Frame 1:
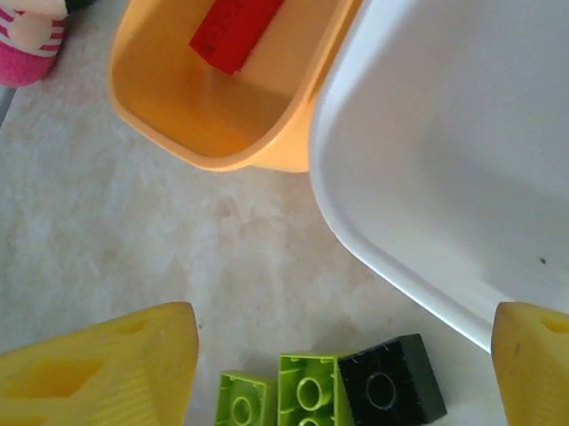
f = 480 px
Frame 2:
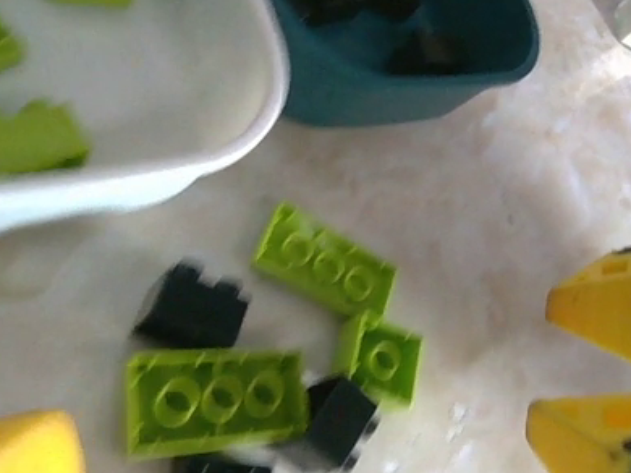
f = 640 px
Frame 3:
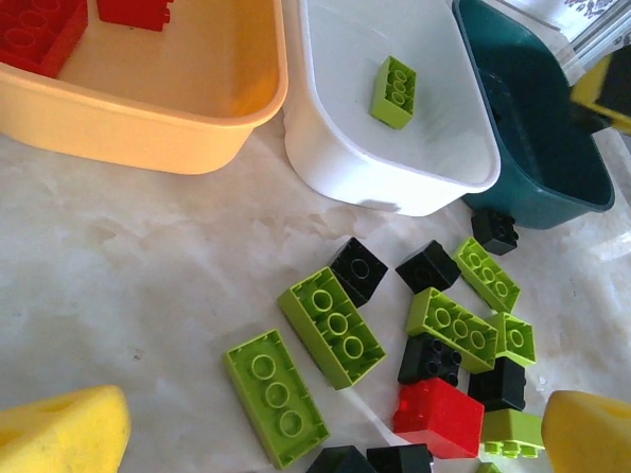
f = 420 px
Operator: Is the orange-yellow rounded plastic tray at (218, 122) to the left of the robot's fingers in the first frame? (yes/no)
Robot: Yes
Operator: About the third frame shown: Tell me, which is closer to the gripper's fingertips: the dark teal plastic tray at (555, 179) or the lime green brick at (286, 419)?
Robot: lime green brick
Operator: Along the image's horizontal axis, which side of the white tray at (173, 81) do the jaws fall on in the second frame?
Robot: right
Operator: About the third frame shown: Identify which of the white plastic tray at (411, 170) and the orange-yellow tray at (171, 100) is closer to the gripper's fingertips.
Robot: white plastic tray
